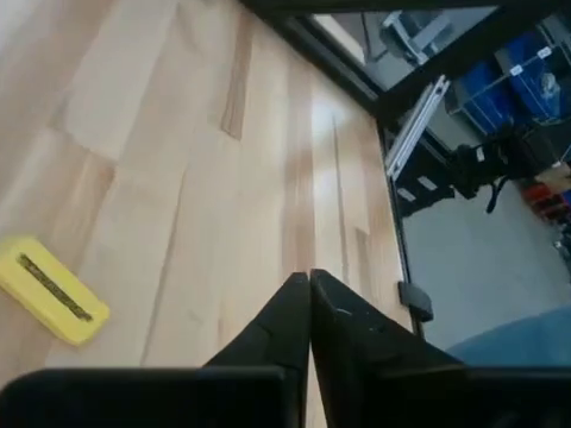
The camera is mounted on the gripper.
How far into the scene is the point at (8,315), counting from the camera?

Approximately 16.6 centimetres

What's the camera's distance to the point at (289,117)?

Approximately 41.1 centimetres

Can you tell if the point at (551,190) is more than 190 centimetres away from the camera?

Yes

Of the two, the point at (225,275) and the point at (286,237), which one is farther back?

The point at (286,237)

the camera and the point at (541,291) less than 600 centimetres apart?

Yes

depth of the point at (474,112)

Approximately 393.6 centimetres

